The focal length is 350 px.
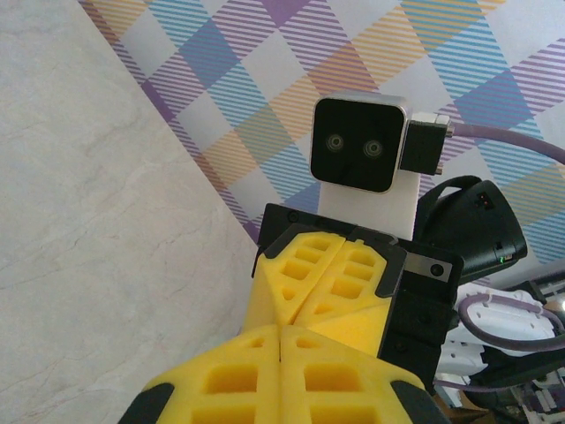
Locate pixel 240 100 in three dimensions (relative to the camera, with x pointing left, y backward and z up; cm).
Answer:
(7.0, -65.8, 21.4)

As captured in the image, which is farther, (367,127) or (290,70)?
(290,70)

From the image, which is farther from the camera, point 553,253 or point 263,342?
point 553,253

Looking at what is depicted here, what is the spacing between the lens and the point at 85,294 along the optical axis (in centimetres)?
36.9

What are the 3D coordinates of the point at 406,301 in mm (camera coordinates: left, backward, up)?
(-61, -164, -42)

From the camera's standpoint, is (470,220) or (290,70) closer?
(470,220)

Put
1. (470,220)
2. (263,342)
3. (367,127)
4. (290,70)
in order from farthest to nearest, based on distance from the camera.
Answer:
1. (290,70)
2. (470,220)
3. (367,127)
4. (263,342)

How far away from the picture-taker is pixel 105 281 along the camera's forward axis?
39.5cm

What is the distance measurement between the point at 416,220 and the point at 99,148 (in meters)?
0.431

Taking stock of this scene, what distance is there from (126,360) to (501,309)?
1.320 feet

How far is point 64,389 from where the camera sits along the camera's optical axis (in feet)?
1.025

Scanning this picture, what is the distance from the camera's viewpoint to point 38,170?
39.0 cm

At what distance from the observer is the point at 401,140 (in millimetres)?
153

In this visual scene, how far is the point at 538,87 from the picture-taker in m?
0.535

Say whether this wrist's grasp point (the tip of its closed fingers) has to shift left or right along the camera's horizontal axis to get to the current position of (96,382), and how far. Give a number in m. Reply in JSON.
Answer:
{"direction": "left", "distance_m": 0.179}

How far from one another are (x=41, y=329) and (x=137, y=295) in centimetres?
11.3

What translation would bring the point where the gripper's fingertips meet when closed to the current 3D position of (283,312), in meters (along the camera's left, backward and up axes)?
(-0.001, -0.012, 0.005)

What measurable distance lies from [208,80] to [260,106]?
0.112m

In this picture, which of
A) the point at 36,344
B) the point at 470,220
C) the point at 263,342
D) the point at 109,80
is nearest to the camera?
the point at 263,342

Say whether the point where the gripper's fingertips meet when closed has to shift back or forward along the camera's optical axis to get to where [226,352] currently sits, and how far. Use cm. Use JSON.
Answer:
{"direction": "back", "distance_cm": 1.9}

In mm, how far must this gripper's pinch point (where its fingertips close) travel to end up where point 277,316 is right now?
12

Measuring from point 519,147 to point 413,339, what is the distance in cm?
57.0

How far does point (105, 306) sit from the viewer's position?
382 millimetres

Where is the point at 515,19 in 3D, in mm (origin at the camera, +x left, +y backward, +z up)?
(-351, -507, 285)

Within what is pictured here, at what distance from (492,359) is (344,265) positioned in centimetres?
37.9

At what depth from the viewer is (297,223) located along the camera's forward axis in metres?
0.177

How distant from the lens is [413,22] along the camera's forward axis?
539mm
